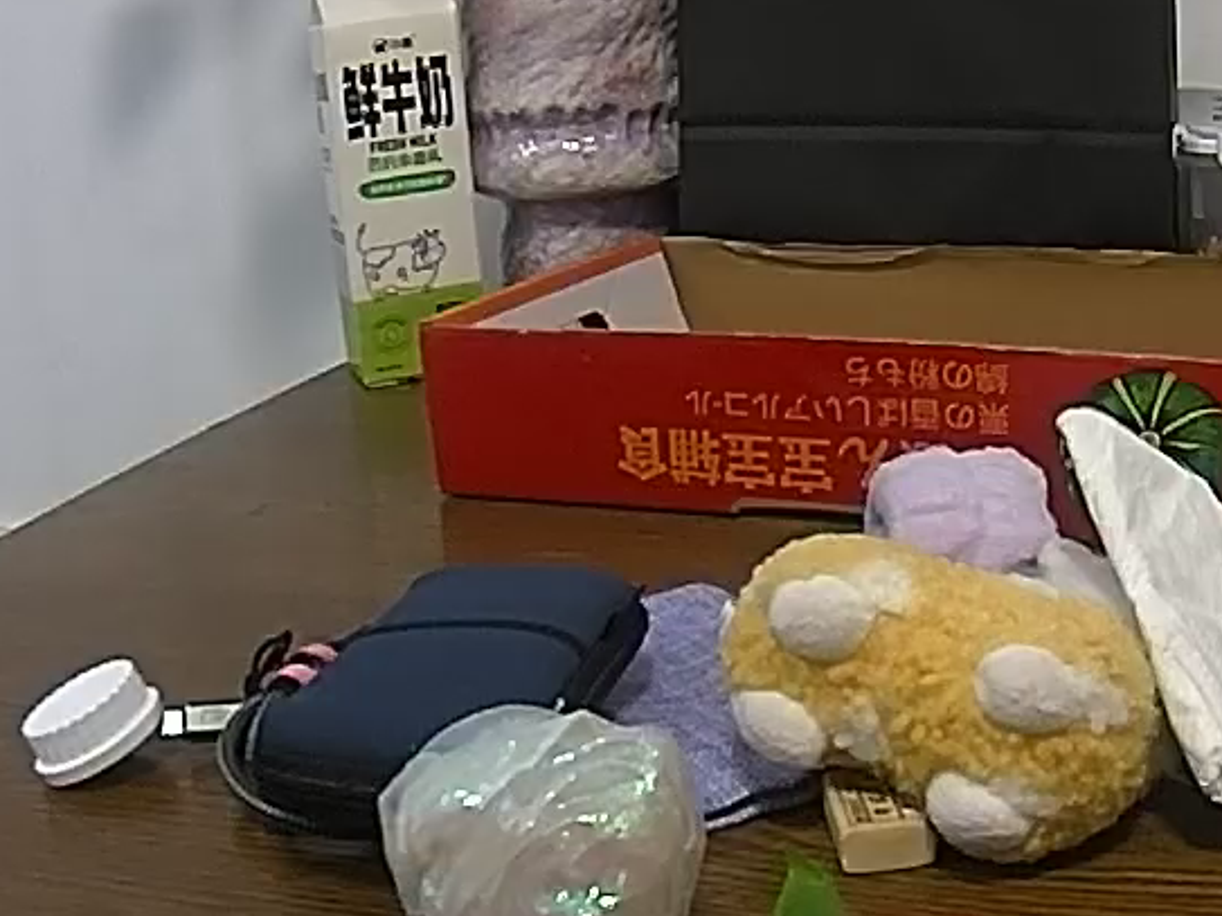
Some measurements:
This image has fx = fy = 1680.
Judging by the image, how wide do you think the yellow plush toy at (984, 696) is?
53 mm
What is the maximum extent of the yellow plush toy at (984, 696)?
101 mm
What's the depth of the red cardboard box at (685, 370) in this frame?
601 mm
